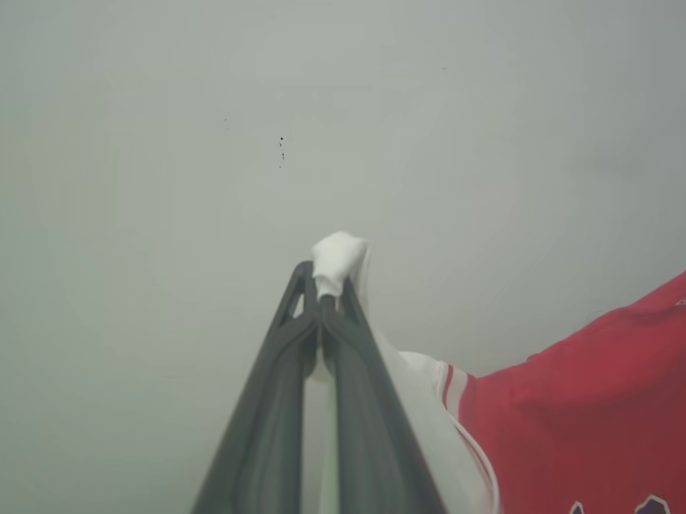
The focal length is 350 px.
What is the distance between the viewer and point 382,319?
633 mm

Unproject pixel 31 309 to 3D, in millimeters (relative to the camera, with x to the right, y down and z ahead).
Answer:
(-458, 78, 484)

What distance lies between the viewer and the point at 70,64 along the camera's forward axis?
0.47 metres

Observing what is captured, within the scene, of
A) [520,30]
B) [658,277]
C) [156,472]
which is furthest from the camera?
[658,277]

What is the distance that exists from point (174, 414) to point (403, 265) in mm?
455

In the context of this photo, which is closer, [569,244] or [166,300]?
[166,300]

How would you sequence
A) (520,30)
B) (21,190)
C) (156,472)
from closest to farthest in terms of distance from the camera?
(21,190), (156,472), (520,30)

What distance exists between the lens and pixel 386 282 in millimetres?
629

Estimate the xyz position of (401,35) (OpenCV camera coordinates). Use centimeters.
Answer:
(10.1, -38.8, 59.3)

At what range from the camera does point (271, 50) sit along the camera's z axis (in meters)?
0.54

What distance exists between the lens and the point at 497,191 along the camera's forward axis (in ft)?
2.21

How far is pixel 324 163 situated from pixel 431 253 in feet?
0.84

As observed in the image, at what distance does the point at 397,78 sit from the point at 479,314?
0.47 meters

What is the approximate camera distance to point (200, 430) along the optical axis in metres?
0.57

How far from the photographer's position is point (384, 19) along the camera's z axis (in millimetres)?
583

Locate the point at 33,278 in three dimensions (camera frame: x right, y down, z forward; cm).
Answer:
(-45.2, 3.1, 48.1)

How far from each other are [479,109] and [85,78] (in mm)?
652

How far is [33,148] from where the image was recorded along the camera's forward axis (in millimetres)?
465

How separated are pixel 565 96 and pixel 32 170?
0.95 metres

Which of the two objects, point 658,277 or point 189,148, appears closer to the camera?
point 189,148

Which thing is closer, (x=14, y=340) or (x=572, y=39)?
(x=14, y=340)

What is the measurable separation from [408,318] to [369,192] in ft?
0.79

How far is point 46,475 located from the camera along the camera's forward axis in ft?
1.67
